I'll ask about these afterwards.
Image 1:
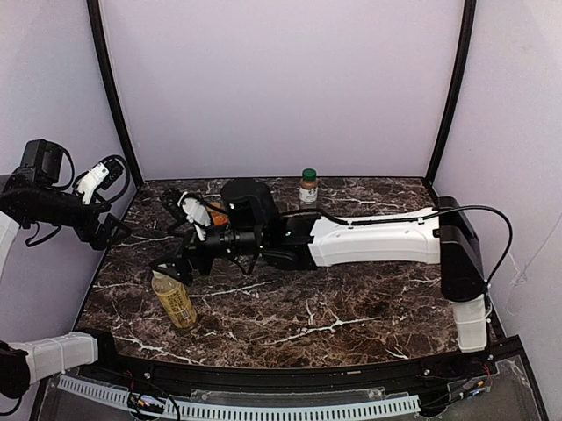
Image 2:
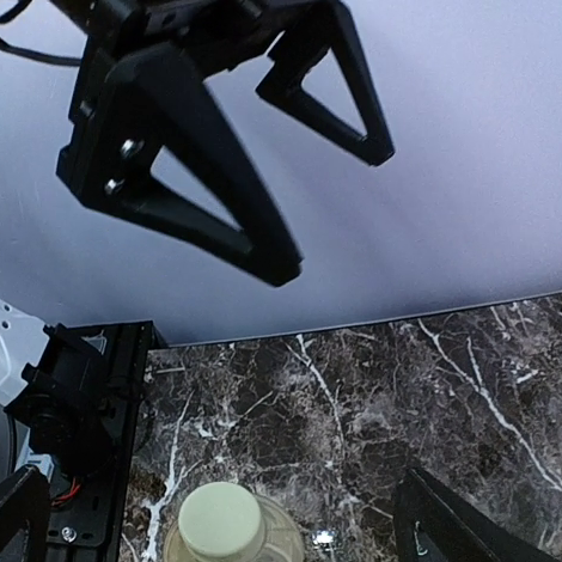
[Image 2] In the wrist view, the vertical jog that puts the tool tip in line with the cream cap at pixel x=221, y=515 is 4 cm down.
